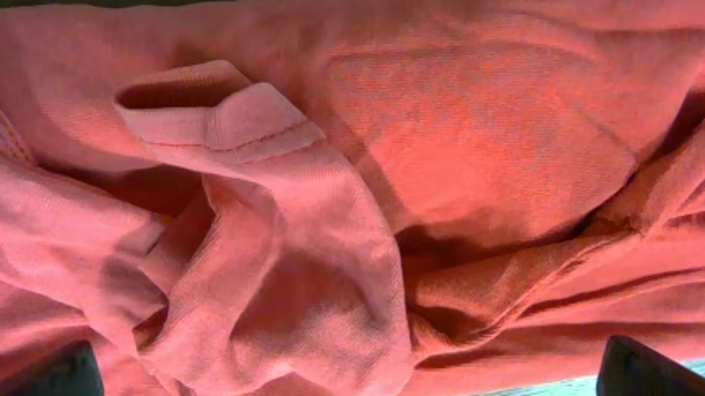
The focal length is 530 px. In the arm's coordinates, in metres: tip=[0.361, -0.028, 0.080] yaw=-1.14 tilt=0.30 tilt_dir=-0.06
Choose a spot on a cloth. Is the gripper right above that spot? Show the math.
Cloth: pixel (346, 197)
Going straight down, the gripper lands at: (321, 260)
Gap right in the image: about 0.006 m
Gap up in the image: about 0.022 m
Image right, in the arm's axes = (cos(yaw), sin(yaw)) = (cos(-1.14), sin(-1.14)) = (0.418, -0.909)
Image up, in the arm's axes = (-sin(yaw), cos(yaw)) = (0.909, 0.418)
Move = gap right * image right + gap up * image up = 0.006 * (0.418, -0.909) + 0.022 * (0.909, 0.418) = (0.023, 0.004) m
New position = tip + move = (0.361, -0.028) + (0.023, 0.004) = (0.384, -0.024) m
Distance to move = sqrt(0.023^2 + 0.004^2) = 0.023 m
Lined up (within 0.02 m)? 0.023 >= 0.02, so no
